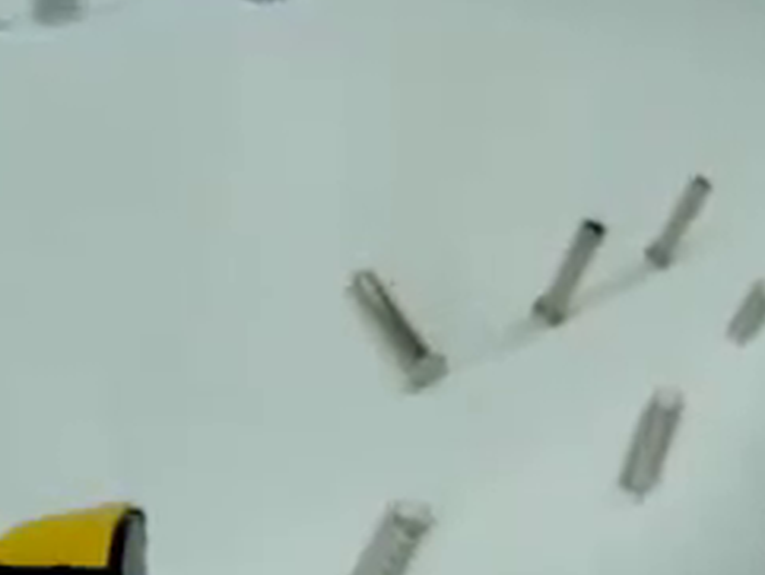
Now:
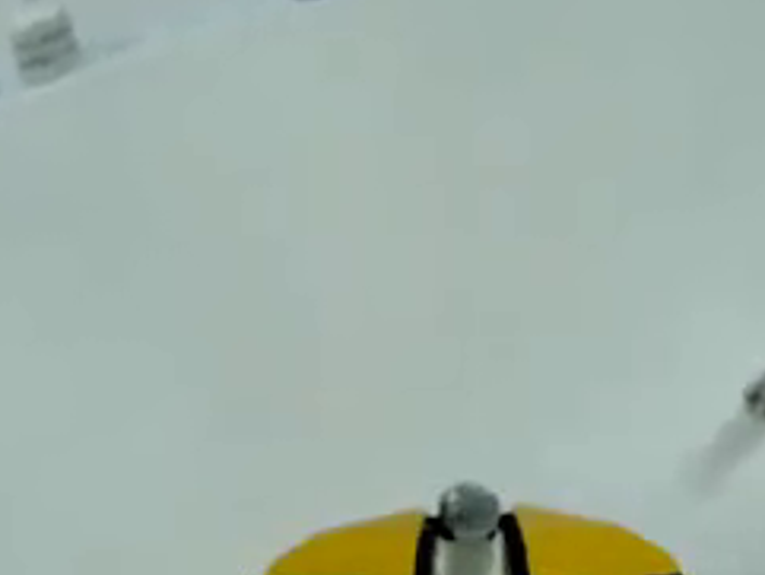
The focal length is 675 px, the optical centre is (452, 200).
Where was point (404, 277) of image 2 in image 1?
[319, 204]
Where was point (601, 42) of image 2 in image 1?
[477, 74]
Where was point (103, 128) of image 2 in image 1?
[102, 73]
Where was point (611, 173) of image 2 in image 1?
[466, 163]
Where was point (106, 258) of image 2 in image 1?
[110, 163]
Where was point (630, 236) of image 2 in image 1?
[472, 204]
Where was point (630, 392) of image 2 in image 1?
[458, 292]
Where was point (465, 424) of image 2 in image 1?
[350, 293]
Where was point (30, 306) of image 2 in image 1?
[51, 187]
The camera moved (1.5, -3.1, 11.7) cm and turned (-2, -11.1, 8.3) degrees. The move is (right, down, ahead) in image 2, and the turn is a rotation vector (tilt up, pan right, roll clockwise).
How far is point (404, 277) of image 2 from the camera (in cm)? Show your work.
Match in image 1: (319, 204)
Lens distortion: small
With the camera's turn undone = (319, 204) rotated by (2, 11.1, -8.3) degrees = (451, 190)
Parallax in y = 190 − 277 = -87 px
Pixels from centre = 190 − 200 = -10 px
Depth = (focal length × move down − pixels from centre × move ahead) ÷ parallax = (675 × (-3.1) − (-10) × 11.7) ÷ (-87) = (-2092.5 − (-117)) ÷ (-87) = -1975.5 ÷ (-87) = 22.7 cm
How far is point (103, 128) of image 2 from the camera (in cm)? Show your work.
Match in image 1: (102, 73)
Lens distortion: too large to triangulate
Depth ≈ 29.0 cm
